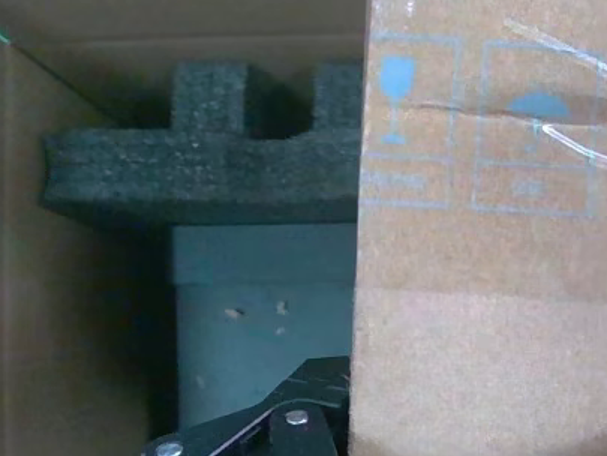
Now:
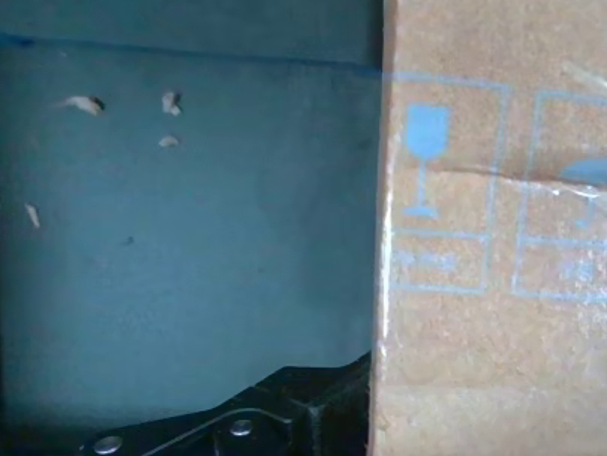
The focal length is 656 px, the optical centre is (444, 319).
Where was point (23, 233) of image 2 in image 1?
[195, 392]
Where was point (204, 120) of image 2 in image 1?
[301, 317]
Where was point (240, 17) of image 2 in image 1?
[322, 259]
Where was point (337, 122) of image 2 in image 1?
hidden
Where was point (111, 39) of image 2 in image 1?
[250, 278]
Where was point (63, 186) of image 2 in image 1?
[219, 362]
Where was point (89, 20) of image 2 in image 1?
[239, 269]
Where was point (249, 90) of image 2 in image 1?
[327, 297]
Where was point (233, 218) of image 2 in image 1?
hidden
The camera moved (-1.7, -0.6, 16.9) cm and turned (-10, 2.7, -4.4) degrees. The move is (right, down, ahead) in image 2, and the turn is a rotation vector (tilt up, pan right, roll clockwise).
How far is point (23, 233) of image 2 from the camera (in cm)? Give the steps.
Same point in image 1: (195, 392)
Lens distortion: small
Without the rotation = (195, 392) rotated by (10, -2.7, 4.4) degrees = (159, 257)
Parallax in x = 159 - 23 = 136 px
Pixels from centre = 159 - 444 = -285 px
Depth = (focal length × move right - pixels from centre × move ahead) / parallax = (656 × (-1.7) - (-285) × 16.9) / 136 = (-1115.2 - (-4816.5)) / 136 = 3701.3 / 136 = 27.2 cm
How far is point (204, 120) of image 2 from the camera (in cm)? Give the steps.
Same point in image 1: (301, 317)
Lens distortion: small
Without the rotation = (301, 317) rotated by (10, -2.7, 4.4) degrees = (270, 188)
Parallax in y = 188 - 120 = 68 px
Pixels from centre = 188 - 319 = -131 px
Depth = (focal length × move down - pixels from centre × move ahead) / parallax = (656 × (-0.6) - (-131) × 16.9) / 68 = (-393.6 - (-2213.9)) / 68 = 1820.3 / 68 = 26.8 cm
